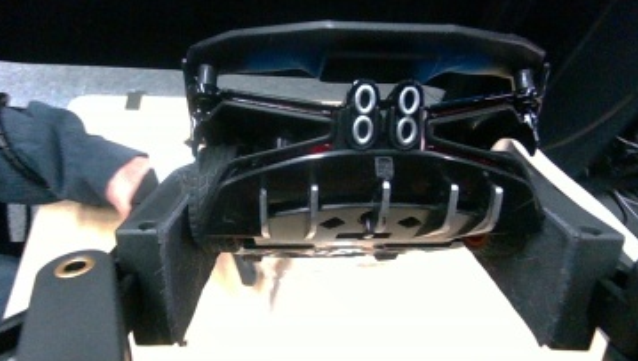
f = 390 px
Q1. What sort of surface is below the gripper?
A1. A pale, flat tabletop

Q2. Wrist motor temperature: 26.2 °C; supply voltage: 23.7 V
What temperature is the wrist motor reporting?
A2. The wrist motor is reporting 26.2 °C.

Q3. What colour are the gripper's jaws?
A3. Black

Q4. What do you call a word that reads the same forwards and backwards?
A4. A palindrome

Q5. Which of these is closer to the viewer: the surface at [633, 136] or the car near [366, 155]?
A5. the car near [366, 155]

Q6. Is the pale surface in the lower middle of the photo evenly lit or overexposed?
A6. Overexposed, nearly white

